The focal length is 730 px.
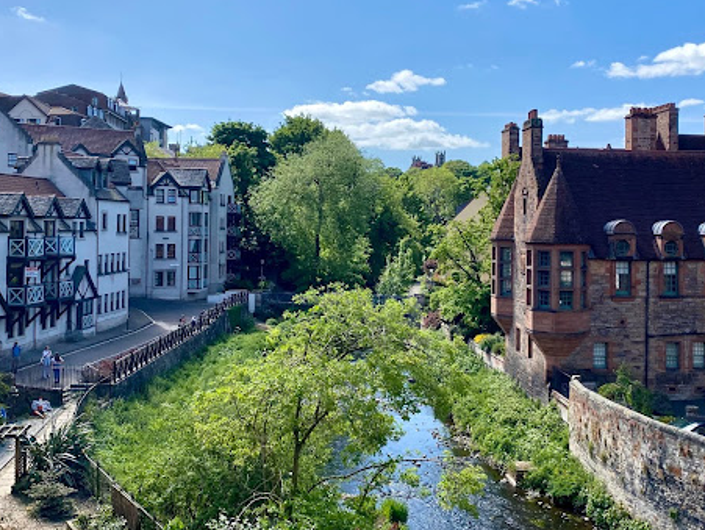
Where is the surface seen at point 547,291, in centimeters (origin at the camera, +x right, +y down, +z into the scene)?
(823, 112, 3047)

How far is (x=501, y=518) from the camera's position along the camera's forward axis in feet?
79.9

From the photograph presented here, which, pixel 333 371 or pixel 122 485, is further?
pixel 122 485

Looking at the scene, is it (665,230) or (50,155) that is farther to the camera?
(50,155)

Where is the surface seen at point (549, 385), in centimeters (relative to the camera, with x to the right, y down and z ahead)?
(837, 510, 3089)

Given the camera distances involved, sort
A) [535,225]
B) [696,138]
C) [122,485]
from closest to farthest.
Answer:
[122,485], [535,225], [696,138]

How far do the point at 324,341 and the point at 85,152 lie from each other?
42444 mm

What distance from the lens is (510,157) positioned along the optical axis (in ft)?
134

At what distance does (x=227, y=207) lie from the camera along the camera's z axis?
64751 millimetres

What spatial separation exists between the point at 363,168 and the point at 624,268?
35625 millimetres

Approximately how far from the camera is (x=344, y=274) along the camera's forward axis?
59839 millimetres

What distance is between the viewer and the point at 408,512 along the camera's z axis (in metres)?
25.4

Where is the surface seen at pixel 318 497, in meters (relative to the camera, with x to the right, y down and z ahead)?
(-0.76, 5.22, 16.74)

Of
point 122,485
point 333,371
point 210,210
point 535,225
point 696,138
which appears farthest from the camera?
point 210,210

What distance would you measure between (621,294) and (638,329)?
1681mm

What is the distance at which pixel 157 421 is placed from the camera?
23.3 m

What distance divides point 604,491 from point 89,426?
57.5 ft

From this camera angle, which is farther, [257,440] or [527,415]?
[527,415]

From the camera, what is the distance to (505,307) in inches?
1388

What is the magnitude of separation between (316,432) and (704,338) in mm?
21045

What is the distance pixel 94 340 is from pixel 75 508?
21.2 meters

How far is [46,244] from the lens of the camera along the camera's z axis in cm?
3770

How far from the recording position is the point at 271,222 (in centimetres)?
6166
